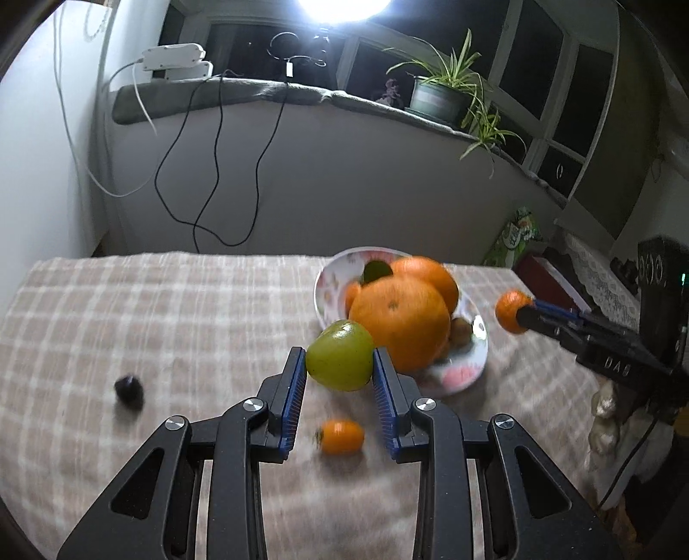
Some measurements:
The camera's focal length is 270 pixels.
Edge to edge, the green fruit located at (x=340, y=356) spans three centimetres.
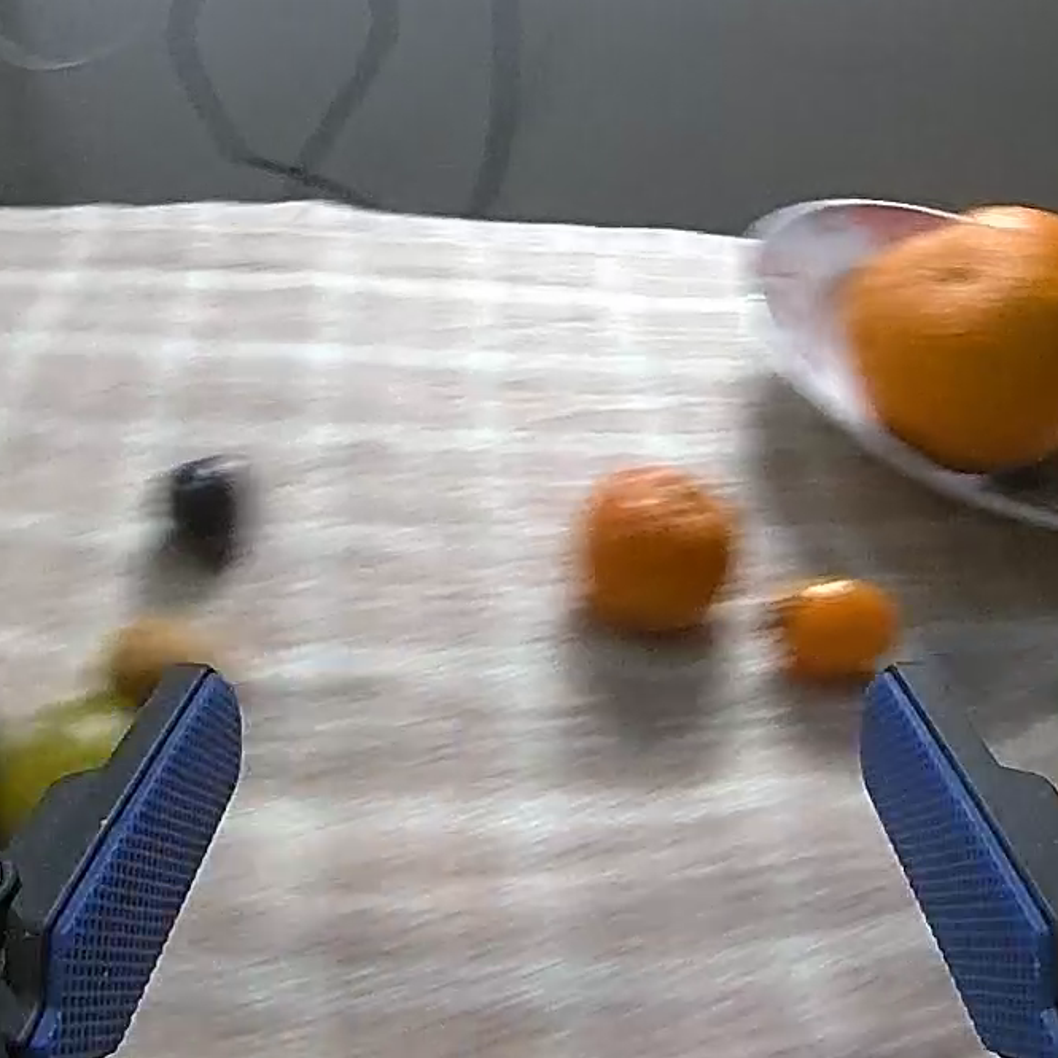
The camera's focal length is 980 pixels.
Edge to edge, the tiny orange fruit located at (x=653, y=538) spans three centimetres.
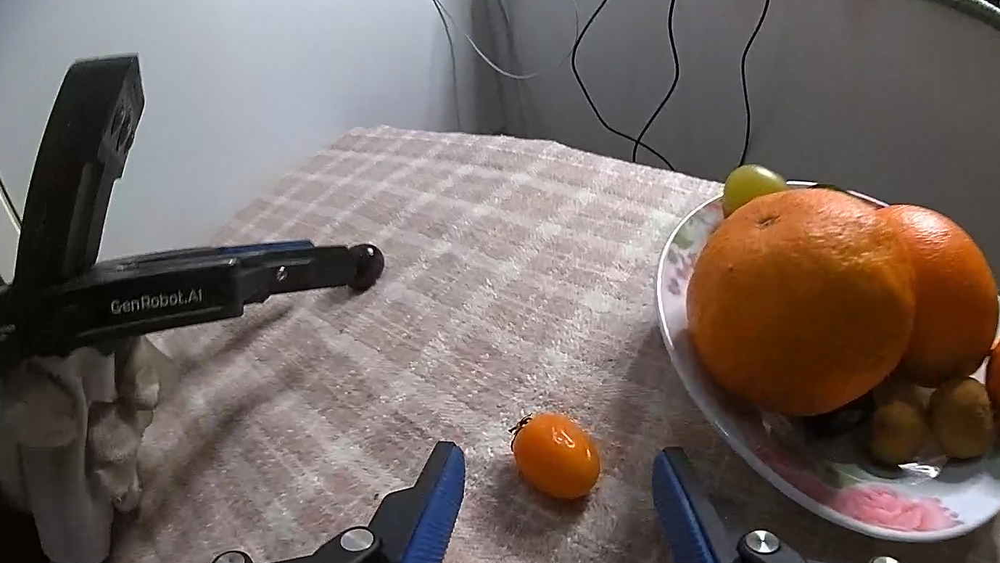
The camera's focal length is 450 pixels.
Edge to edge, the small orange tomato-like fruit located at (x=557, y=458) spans three centimetres.
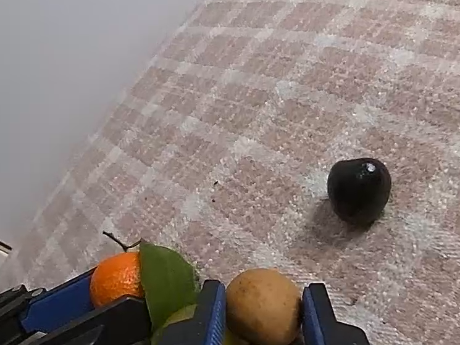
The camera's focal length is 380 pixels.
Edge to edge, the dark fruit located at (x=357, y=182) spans two centimetres.
